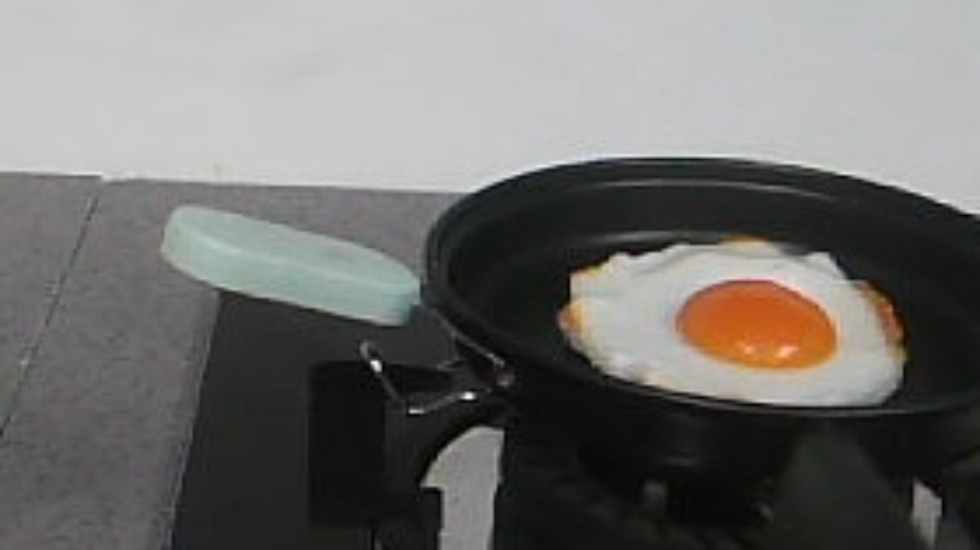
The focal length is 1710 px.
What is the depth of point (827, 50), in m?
0.712
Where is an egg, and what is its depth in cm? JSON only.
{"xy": [736, 320], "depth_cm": 45.8}
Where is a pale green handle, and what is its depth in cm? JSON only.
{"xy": [246, 253], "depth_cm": 39.7}
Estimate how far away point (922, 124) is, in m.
0.725
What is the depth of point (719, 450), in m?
0.397
